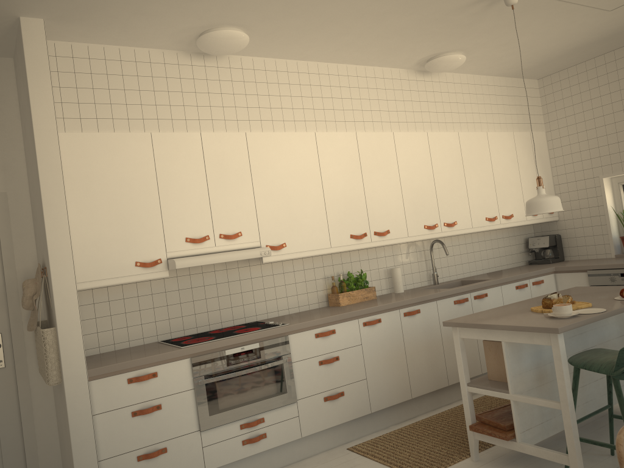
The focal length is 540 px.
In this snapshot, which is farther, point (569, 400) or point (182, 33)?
point (182, 33)

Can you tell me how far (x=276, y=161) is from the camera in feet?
13.2

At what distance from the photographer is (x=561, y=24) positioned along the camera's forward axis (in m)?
4.25

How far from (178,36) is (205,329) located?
6.67 feet

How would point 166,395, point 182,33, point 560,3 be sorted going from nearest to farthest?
1. point 166,395
2. point 182,33
3. point 560,3

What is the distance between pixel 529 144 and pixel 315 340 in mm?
3354

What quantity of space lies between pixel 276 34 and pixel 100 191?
1.56 metres

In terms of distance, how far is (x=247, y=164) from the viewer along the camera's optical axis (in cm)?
389

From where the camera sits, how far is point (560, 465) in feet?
10.1

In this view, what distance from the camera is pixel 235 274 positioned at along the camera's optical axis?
4.12m

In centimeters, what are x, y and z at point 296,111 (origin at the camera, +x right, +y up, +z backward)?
(-12, 91, -417)

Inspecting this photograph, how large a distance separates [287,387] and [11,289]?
6.04 feet

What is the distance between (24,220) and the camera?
3.41 m

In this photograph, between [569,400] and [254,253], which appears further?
[254,253]

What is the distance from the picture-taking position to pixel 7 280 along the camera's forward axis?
3.32m

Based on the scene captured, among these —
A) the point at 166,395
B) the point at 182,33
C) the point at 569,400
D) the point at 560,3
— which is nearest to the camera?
the point at 569,400

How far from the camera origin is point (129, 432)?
3.08 m

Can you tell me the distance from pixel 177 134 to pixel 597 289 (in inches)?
123

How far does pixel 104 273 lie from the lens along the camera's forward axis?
3.31 m

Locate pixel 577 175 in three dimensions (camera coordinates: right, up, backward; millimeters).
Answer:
(2729, 558, -5556)

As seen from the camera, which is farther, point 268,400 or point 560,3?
point 560,3

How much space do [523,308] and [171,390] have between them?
2235 millimetres

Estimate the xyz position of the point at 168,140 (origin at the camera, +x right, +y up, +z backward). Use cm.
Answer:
(-96, 60, -361)
